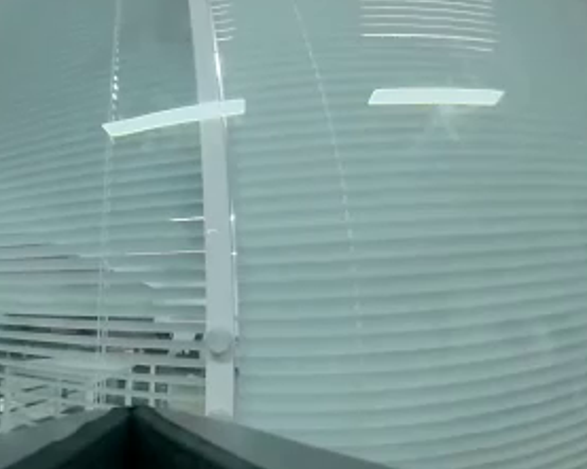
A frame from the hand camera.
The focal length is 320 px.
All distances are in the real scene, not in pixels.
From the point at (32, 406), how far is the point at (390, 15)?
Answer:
77.5 cm.
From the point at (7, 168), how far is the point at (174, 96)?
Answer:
29.8 cm.
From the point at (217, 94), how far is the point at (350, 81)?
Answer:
18.2 cm.
